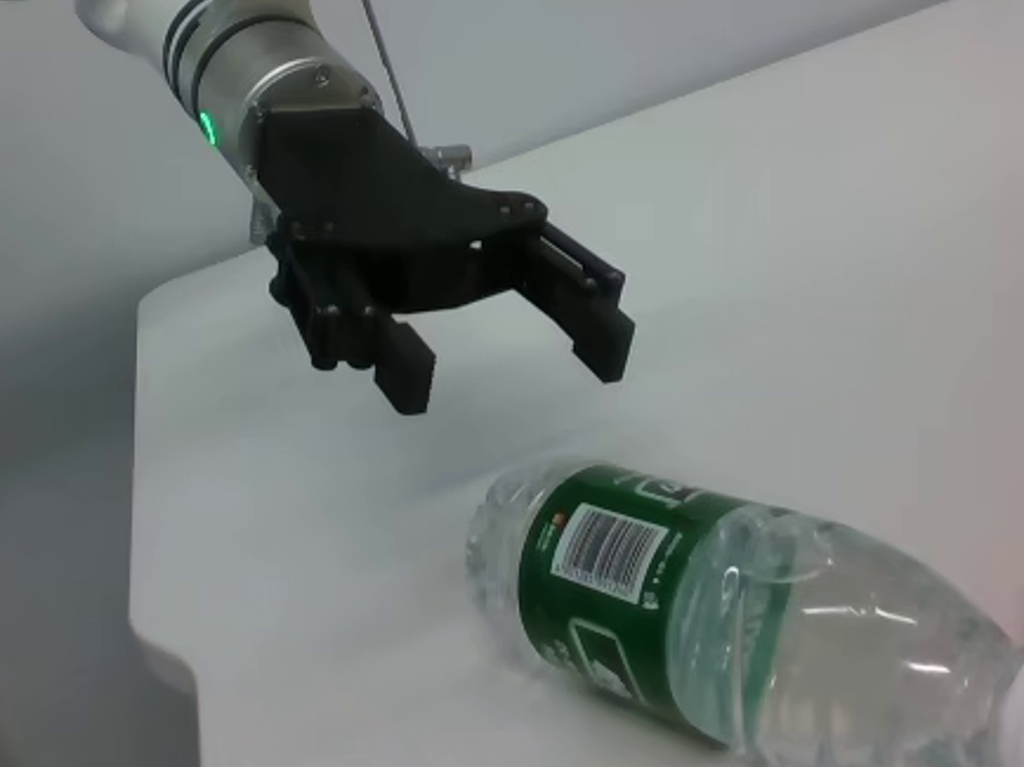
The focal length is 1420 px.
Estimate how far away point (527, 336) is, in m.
0.663
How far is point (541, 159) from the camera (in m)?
0.901
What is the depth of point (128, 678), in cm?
97.8
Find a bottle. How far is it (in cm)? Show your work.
Pixel: (763, 628)
Opposite edges: (755, 759), (857, 531)
Apparent size = √((857 - 755)² + (759 - 531)²) = 250 px
Physical size ≈ 6.1 cm
Distance from the camera = focal length · physical size / apparent size = 1420 · 6.1 / 250 = 34.6 cm
